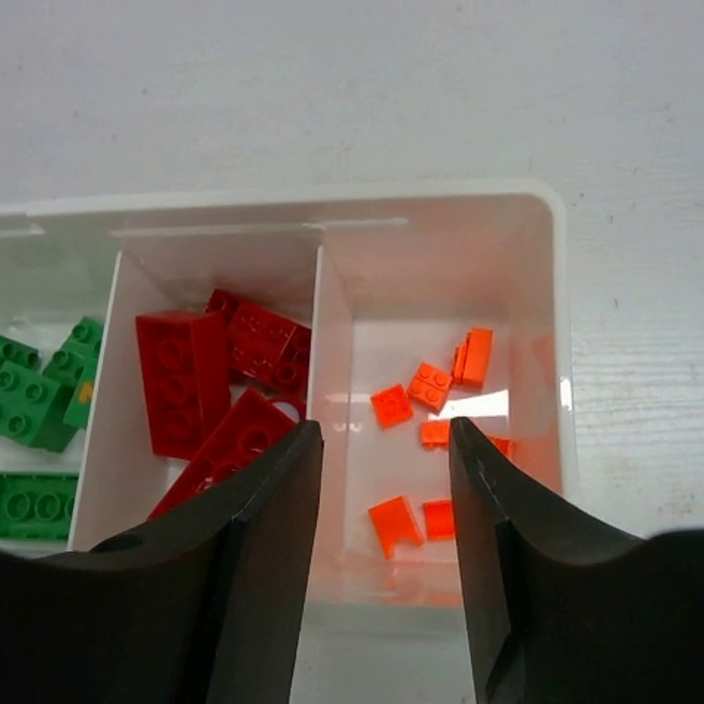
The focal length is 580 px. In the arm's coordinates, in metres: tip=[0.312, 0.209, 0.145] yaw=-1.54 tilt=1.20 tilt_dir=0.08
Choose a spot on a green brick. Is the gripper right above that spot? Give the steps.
Green brick: pixel (22, 409)
Going straight down, the gripper lands at: (431, 481)
Offset right in the picture ≈ -0.183 m
Offset up in the picture ≈ 0.034 m
Picture right, in the arm's axes = (cos(yaw), sin(yaw)) = (cos(-1.54), sin(-1.54)) = (0.031, -1.000)
Picture up, in the arm's axes = (-sin(yaw), cos(yaw)) = (1.000, 0.031)
Move = offset right · picture right + offset up · picture up = -0.183 · (0.031, -1.000) + 0.034 · (1.000, 0.031) = (0.028, 0.184) m
New position = tip + move = (0.312, 0.209) + (0.028, 0.184) = (0.340, 0.393) m
Length of the move = √(0.028² + 0.184²) = 0.186 m
Lined up (within 0.02 m)? 0.186 ≥ 0.02, so no
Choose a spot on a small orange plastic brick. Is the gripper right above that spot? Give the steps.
Small orange plastic brick: pixel (393, 521)
Going straight down, the gripper lands at: (431, 481)
Offset right in the picture ≈ -0.016 m
Offset up in the picture ≈ -0.017 m
Picture right, in the arm's axes = (cos(yaw), sin(yaw)) = (cos(-1.54), sin(-1.54)) = (0.031, -1.000)
Picture up, in the arm's axes = (-sin(yaw), cos(yaw)) = (1.000, 0.031)
Move = offset right · picture right + offset up · picture up = -0.016 · (0.031, -1.000) + (-0.017) · (1.000, 0.031) = (-0.017, 0.015) m
New position = tip + move = (0.312, 0.209) + (-0.017, 0.015) = (0.295, 0.224) m
Length of the move = √((-0.017)² + 0.015²) = 0.023 m
Lined up (within 0.02 m)? 0.023 ≥ 0.02, so no
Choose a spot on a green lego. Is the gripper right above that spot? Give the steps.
Green lego: pixel (28, 506)
Going straight down, the gripper lands at: (431, 481)
Offset right in the picture ≈ -0.188 m
Offset up in the picture ≈ -0.008 m
Picture right, in the arm's axes = (cos(yaw), sin(yaw)) = (cos(-1.54), sin(-1.54)) = (0.031, -1.000)
Picture up, in the arm's axes = (-sin(yaw), cos(yaw)) = (1.000, 0.031)
Move = offset right · picture right + offset up · picture up = -0.188 · (0.031, -1.000) + (-0.008) · (1.000, 0.031) = (-0.014, 0.188) m
New position = tip + move = (0.312, 0.209) + (-0.014, 0.188) = (0.298, 0.397) m
Length of the move = √((-0.014)² + 0.188²) = 0.189 m
Lined up (within 0.02 m)? 0.189 ≥ 0.02, so no
